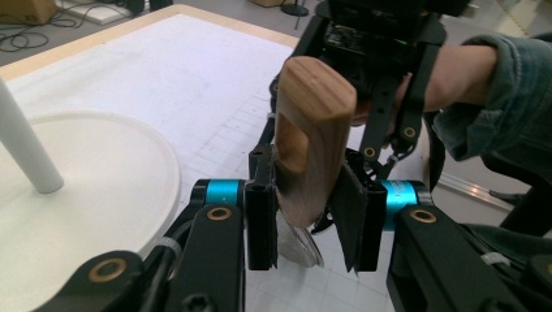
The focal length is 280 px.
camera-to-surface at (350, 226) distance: 81 mm
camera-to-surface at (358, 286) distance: 226 mm
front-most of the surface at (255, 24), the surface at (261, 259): the surface at (261, 259)
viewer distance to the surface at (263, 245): 80 mm
